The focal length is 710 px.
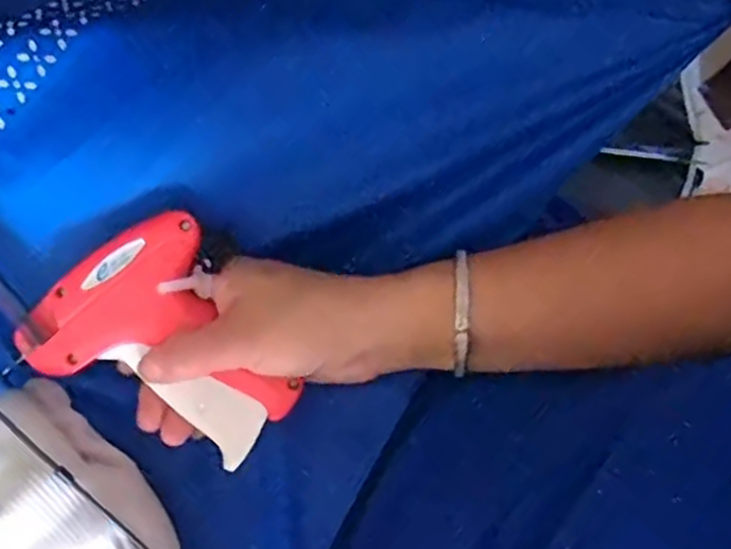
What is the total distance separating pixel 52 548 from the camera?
0.961 ft

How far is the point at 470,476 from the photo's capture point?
14.34 inches

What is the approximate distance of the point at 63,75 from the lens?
0.34 metres

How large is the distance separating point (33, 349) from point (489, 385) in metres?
0.23

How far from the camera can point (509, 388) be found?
14.34 inches

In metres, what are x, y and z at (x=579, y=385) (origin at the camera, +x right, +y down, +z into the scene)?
(0.106, 0.055, 0.355)

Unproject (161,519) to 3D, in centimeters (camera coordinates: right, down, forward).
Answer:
(-9.7, 11.7, 33.7)

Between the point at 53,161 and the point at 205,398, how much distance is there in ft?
0.46

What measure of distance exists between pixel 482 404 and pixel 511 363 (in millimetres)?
34

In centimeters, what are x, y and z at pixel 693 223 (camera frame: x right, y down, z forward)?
(15.4, -2.4, 33.7)

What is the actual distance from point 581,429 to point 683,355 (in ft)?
0.20

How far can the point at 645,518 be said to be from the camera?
341mm

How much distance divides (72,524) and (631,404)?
0.851 ft

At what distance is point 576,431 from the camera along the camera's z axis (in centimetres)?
35.5

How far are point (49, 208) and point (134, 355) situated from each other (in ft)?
0.28

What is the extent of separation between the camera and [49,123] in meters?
0.34

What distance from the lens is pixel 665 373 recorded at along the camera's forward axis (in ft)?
1.11

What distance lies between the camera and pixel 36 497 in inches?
11.44
